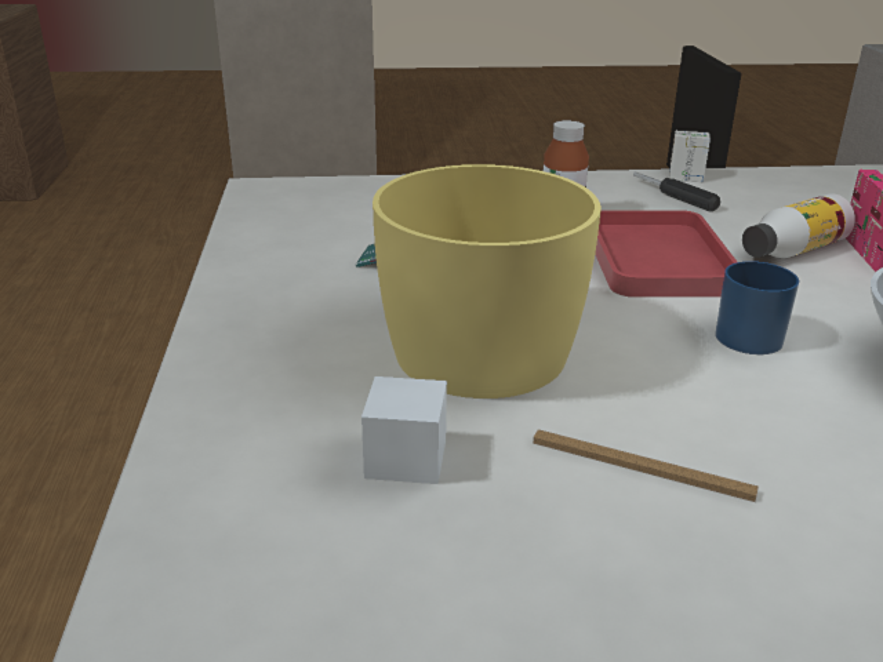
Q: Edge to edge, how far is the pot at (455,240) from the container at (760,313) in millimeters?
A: 114
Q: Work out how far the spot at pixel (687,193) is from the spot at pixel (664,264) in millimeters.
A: 181
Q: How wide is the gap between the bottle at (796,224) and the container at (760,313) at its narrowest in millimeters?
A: 114
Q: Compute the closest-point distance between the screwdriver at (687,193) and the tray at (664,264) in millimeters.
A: 53
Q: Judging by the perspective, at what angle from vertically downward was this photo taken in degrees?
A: 61
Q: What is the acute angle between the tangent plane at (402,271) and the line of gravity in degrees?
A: 2
